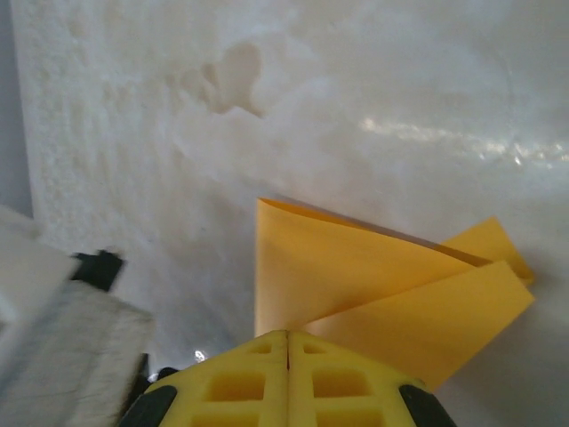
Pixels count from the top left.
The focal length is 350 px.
Question: Could you check which is nearer to the camera, the surface at (307, 253) or the surface at (305, 344)?
A. the surface at (305, 344)
B. the surface at (307, 253)
Answer: A

Question: Tell me if the folded paper near (356, 267) is farther away than the surface at (252, 87).
A. No
B. Yes
Answer: A

Question: Looking at this photo, what's the depth of the surface at (316, 136)?
A. 8 centimeters
B. 11 centimeters
C. 16 centimeters
D. 23 centimeters
Answer: B

Question: how about the surface at (524, 217), is it farther than 14 centimeters from the camera
A. Yes
B. No
Answer: B

Question: Where along the depth axis is the surface at (411, 134), counting from the camera?
A. 9 centimeters
B. 15 centimeters
C. 5 centimeters
D. 3 centimeters
Answer: A

